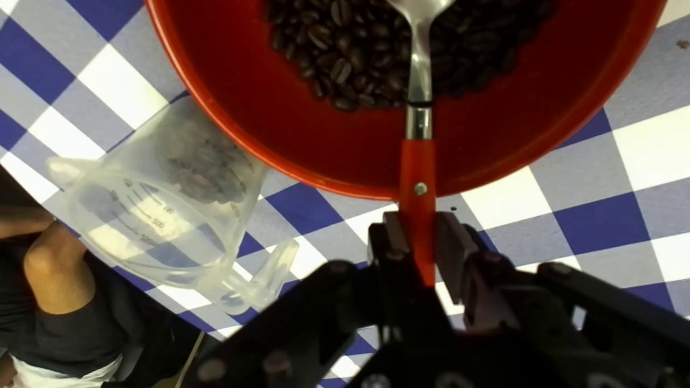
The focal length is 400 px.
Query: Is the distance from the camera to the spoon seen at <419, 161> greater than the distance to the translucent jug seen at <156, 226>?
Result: No
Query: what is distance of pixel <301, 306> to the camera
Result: 4.1 in
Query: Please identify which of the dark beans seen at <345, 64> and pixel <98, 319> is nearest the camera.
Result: The dark beans seen at <345, 64>
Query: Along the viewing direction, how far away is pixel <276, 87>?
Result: 7.4 in
